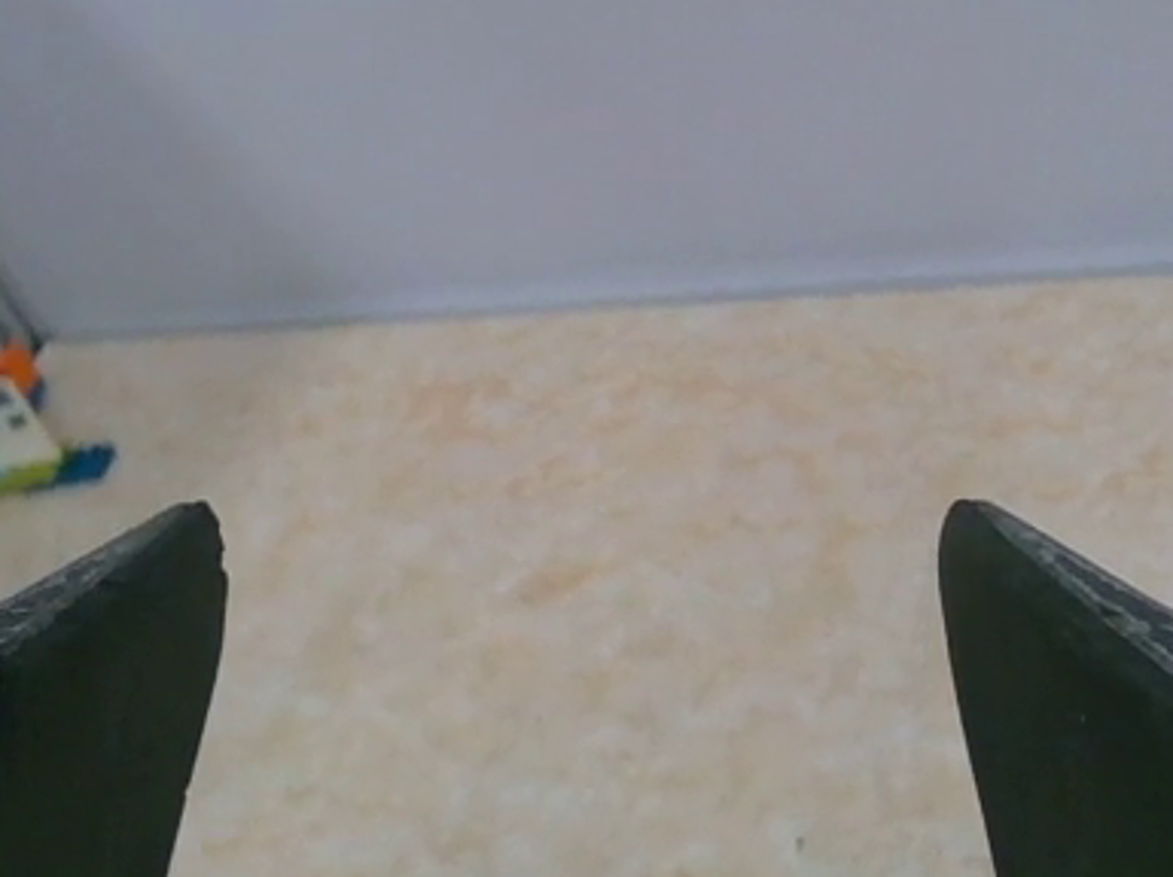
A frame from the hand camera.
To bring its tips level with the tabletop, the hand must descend 431 mm.
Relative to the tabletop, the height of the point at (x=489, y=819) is 0 mm.
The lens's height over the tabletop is 532 mm.
